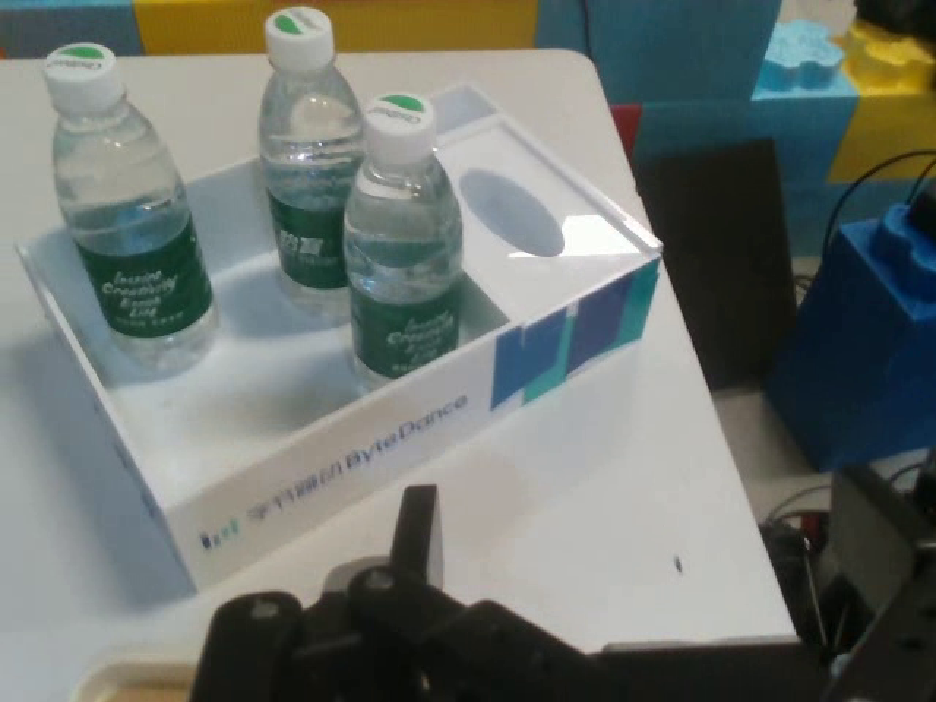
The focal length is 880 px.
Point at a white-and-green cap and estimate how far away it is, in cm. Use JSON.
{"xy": [82, 76], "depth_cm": 39.5}
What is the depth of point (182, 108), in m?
0.697
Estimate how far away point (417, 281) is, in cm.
43.5
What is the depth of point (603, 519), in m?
0.478
